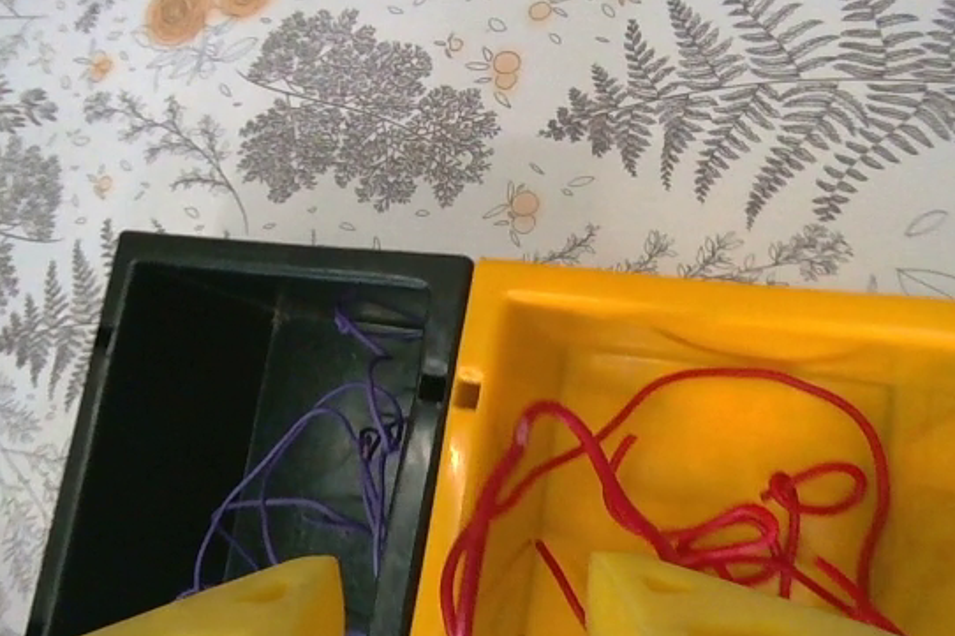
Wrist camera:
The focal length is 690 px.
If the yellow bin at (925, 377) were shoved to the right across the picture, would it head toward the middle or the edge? The edge.
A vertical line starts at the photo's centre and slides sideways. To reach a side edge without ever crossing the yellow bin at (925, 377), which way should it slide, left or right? Left.
